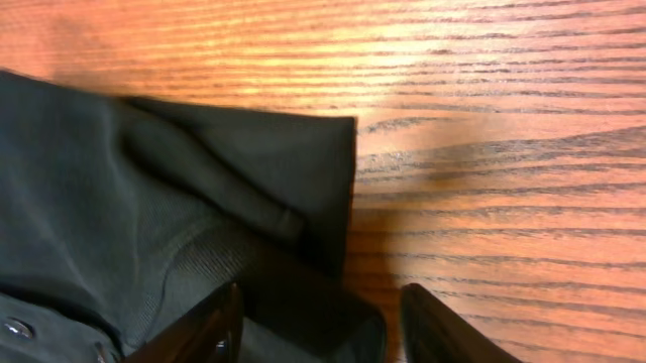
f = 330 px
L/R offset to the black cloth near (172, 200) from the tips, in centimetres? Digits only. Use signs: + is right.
-6.3
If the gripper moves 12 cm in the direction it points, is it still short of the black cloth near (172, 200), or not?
no
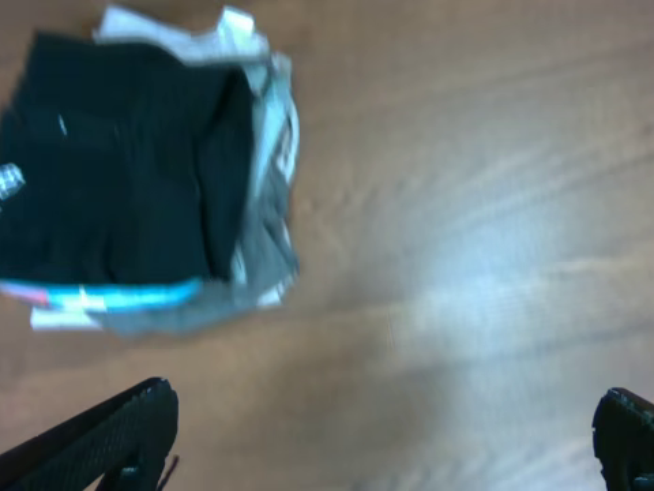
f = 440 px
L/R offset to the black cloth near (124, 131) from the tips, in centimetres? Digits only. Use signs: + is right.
-21.6
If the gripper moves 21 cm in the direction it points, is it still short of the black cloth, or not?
yes
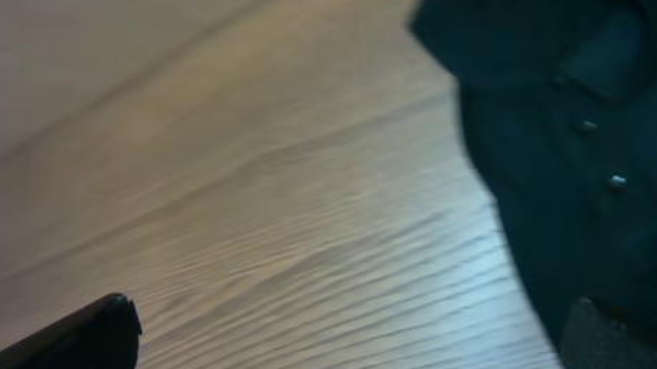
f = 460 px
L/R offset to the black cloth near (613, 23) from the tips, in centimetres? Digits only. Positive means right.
16.6
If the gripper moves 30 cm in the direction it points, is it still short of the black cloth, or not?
no
